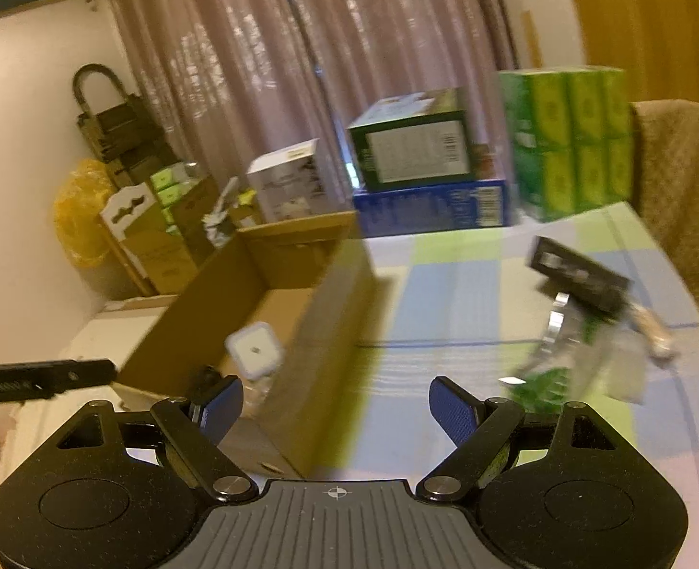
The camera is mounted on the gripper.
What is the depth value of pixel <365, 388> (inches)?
16.2 in
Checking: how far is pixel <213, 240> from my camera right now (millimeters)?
1256 mm
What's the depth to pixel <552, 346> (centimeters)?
34.2 cm
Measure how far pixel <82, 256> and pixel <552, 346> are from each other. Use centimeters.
174.1 cm
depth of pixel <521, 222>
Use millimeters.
593 mm
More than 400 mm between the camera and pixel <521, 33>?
yes
